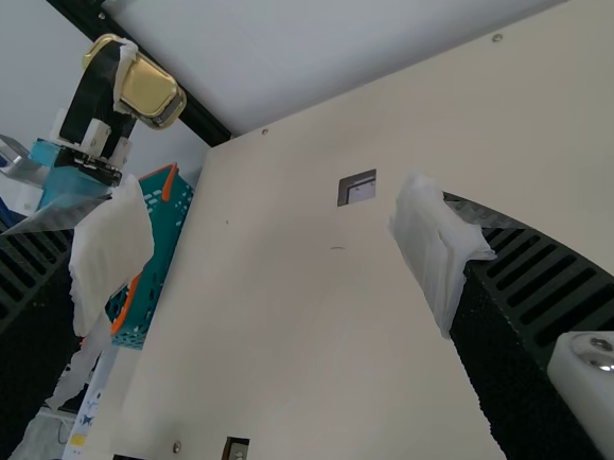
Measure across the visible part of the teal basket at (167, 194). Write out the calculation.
Physical span ≈ 36.9 cm
Opposite edges: (123, 345), (172, 164)
Span in the image = sqrt((172 - 123)^2 + (345 - 164)^2) = 188 px
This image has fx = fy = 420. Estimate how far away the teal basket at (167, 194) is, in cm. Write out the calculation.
Depth = focal length * physical span / span in the image = 420 * 36.9 / 188 = 82.4 cm
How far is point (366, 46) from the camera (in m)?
0.72
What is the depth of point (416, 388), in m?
0.42
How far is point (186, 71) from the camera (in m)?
0.82
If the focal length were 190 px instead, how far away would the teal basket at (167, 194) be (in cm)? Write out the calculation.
Depth = focal length * physical span / span in the image = 190 * 36.9 / 188 = 37.3 cm
